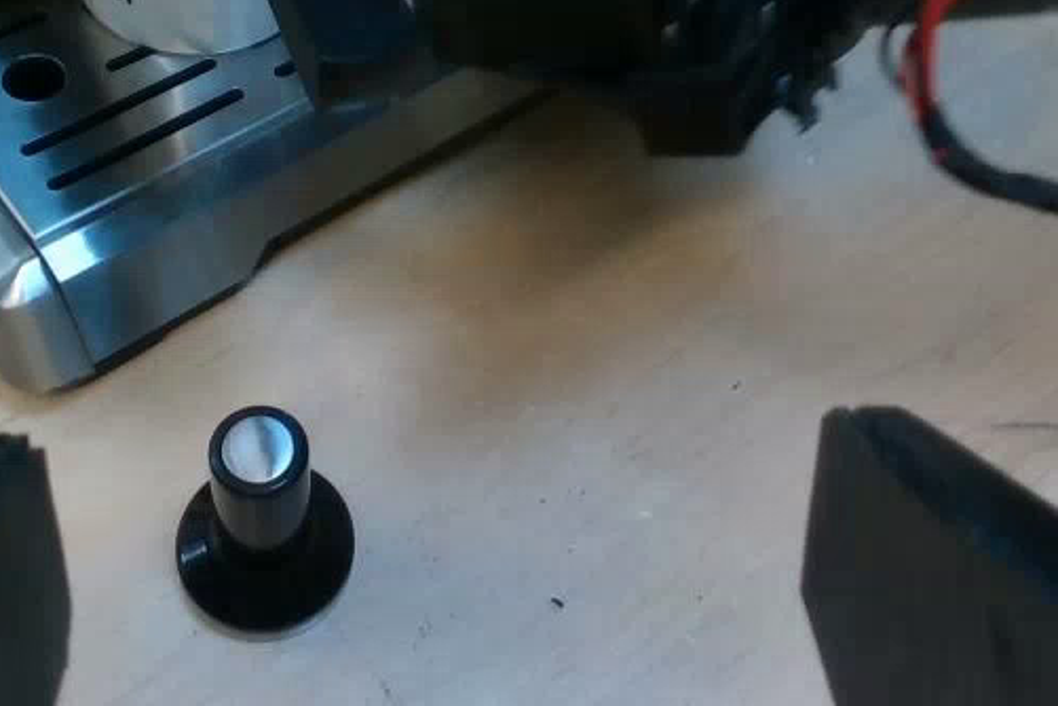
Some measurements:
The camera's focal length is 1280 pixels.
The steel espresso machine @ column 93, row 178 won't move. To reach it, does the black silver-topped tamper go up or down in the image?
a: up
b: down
a
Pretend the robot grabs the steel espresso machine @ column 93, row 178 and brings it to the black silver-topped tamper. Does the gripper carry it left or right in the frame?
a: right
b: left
a
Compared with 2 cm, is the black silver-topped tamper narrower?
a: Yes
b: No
b
